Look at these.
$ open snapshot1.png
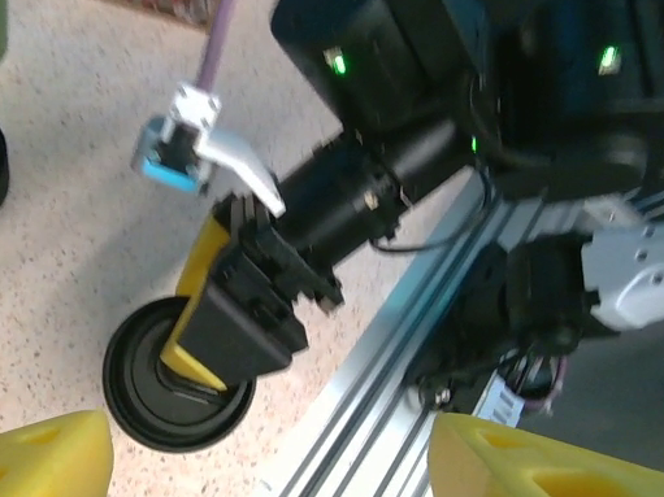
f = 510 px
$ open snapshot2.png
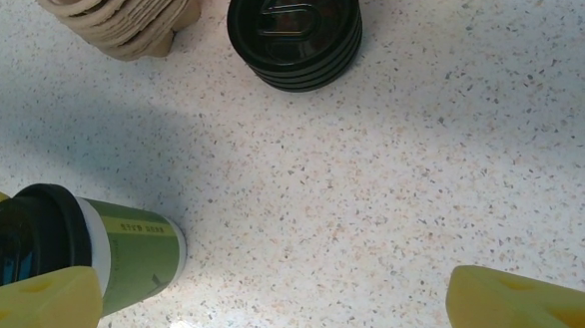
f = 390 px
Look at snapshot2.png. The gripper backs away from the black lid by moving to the right.
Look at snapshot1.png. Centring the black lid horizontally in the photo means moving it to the right.
